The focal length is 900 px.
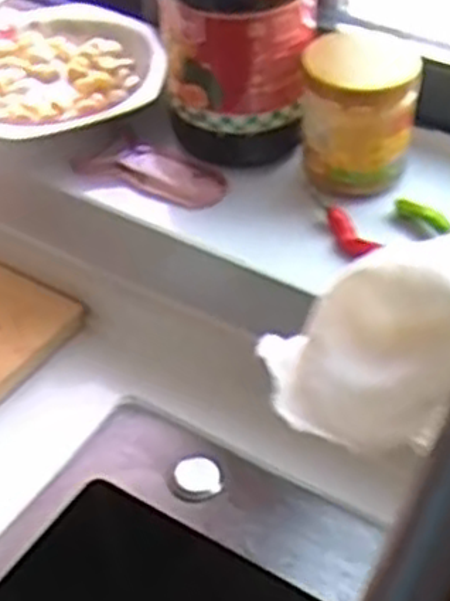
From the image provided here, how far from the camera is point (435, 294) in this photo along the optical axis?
0.659 ft

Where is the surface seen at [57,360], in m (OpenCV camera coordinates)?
(-0.126, 0.045, 0.693)

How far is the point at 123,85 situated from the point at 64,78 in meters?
0.07

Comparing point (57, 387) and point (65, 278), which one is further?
point (65, 278)

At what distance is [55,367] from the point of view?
0.69m

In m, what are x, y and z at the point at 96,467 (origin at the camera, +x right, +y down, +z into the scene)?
(-0.087, 0.113, 0.630)

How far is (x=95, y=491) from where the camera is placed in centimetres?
62.7

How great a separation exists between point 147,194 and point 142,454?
0.20 m

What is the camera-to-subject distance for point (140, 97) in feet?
2.35

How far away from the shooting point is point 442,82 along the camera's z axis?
2.069 ft

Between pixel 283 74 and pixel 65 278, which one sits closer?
pixel 283 74

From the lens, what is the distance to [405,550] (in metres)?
0.23

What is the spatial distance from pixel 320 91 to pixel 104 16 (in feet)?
0.95

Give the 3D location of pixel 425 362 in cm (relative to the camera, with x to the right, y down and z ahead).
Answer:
(4.6, 1.4, 20.3)

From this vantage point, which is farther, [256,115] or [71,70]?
[71,70]

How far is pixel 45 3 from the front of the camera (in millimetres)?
834

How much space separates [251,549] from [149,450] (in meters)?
0.10

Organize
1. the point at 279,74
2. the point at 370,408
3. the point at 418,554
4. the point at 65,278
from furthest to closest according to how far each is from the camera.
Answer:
1. the point at 65,278
2. the point at 279,74
3. the point at 418,554
4. the point at 370,408

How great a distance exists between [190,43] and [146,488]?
0.31 metres

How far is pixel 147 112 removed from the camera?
698mm

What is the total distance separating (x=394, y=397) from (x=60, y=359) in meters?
0.51

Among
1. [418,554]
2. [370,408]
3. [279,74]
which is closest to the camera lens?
[370,408]

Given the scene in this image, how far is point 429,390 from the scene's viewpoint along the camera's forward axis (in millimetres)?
205
